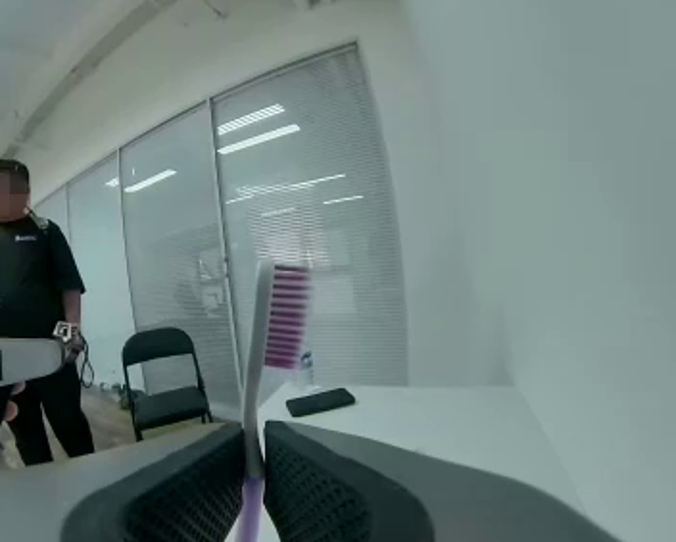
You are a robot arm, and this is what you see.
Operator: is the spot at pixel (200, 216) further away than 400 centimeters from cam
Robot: no
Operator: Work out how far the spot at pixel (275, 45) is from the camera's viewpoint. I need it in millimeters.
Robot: Looks like 1635 millimeters.
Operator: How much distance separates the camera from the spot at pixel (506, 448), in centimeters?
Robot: It's roughly 45.1 centimeters from the lens.
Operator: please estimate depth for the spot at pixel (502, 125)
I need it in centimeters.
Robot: Close to 64.0 centimeters.
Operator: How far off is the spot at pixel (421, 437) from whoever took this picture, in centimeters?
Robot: Estimated at 51.7 centimeters.
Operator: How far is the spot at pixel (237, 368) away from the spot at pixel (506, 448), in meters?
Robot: Just about 1.778 meters.
